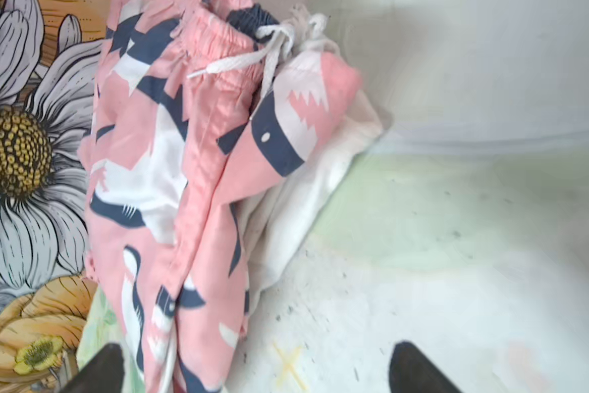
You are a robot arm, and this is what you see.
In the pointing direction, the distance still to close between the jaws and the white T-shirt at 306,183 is 10.6 centimeters.
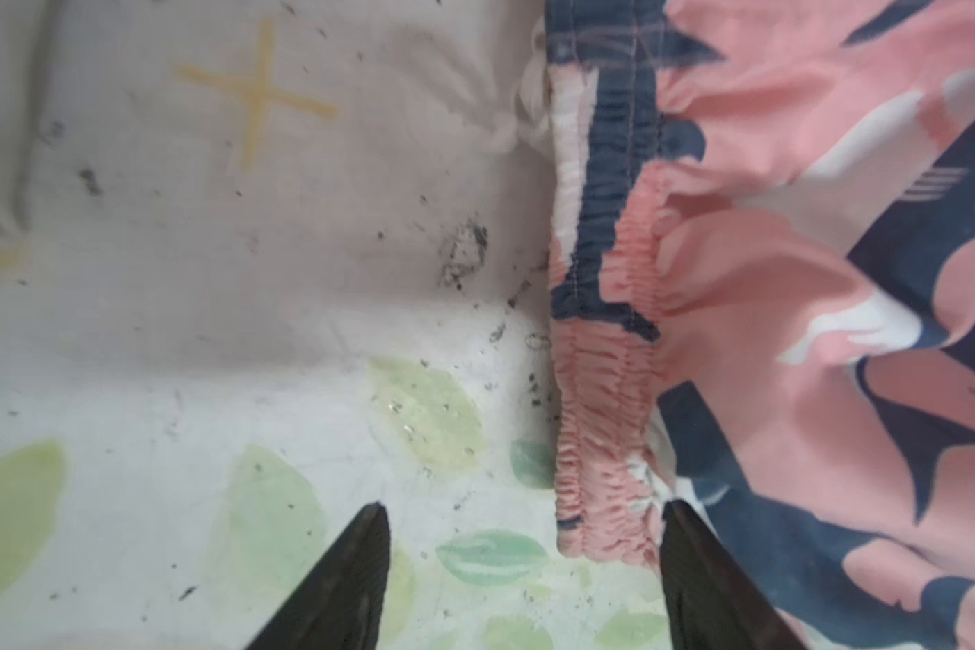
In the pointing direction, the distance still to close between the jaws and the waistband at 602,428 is 3.2 centimeters.
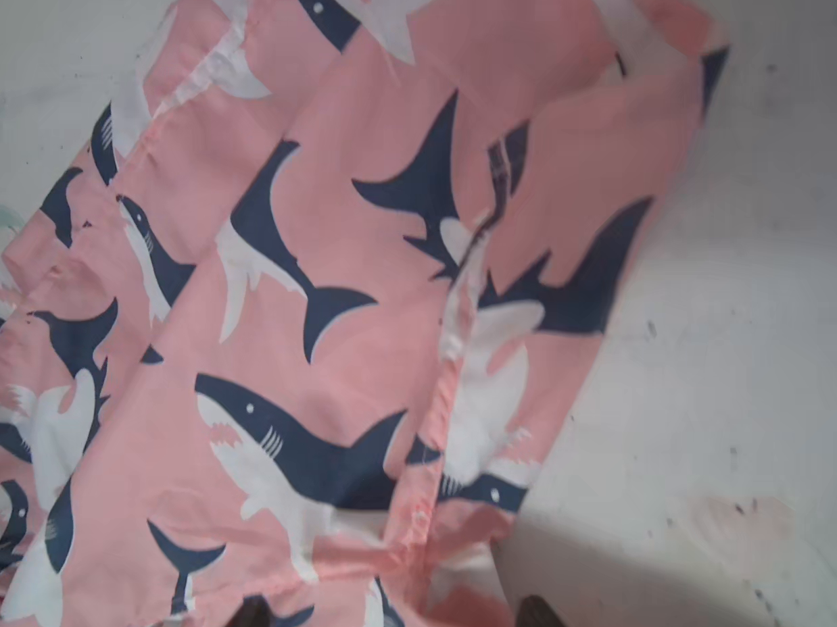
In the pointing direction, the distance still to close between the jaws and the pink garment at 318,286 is 15.6 centimeters.
